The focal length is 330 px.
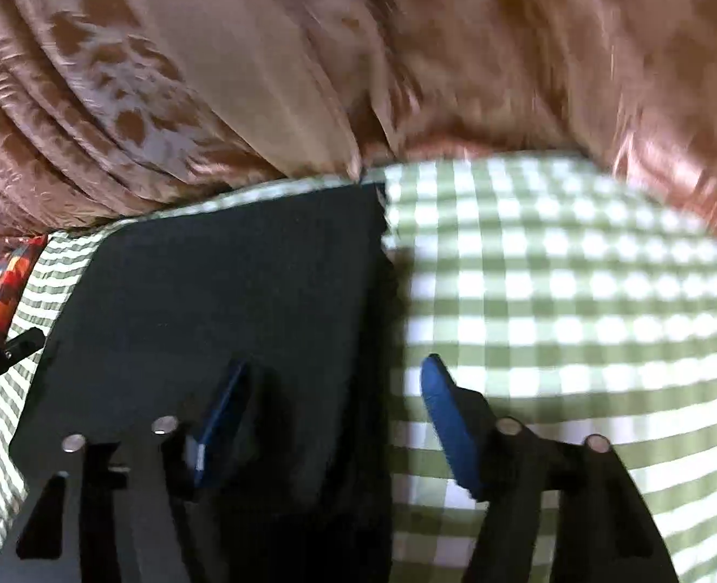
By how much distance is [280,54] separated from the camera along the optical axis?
0.18 m

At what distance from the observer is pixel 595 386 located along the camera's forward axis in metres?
0.14

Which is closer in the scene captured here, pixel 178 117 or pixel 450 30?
pixel 450 30

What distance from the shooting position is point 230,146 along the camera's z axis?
0.29 meters

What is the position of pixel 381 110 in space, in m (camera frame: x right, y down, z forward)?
(0.020, -0.141, 0.233)

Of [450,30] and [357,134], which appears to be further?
[357,134]

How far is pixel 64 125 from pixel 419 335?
383 mm

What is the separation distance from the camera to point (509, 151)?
0.24 metres

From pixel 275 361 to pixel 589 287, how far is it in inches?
7.01

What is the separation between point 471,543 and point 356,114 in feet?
0.94

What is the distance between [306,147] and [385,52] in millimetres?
109

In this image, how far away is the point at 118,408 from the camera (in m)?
0.13

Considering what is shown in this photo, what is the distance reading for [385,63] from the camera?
19.1 centimetres

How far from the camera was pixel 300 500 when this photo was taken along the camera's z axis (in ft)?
0.31

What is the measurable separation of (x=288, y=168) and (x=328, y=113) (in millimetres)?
81

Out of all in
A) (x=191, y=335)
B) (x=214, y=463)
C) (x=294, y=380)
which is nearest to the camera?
(x=214, y=463)

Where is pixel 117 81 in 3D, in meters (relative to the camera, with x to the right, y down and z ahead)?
(-0.203, -0.180, 0.186)

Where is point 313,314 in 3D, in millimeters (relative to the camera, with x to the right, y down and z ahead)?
(-17, 9, 127)

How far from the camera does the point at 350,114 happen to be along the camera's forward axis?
0.774ft

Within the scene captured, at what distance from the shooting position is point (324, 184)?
0.28 meters

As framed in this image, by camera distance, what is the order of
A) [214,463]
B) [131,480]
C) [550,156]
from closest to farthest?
1. [131,480]
2. [214,463]
3. [550,156]

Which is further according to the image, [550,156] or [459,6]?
[550,156]
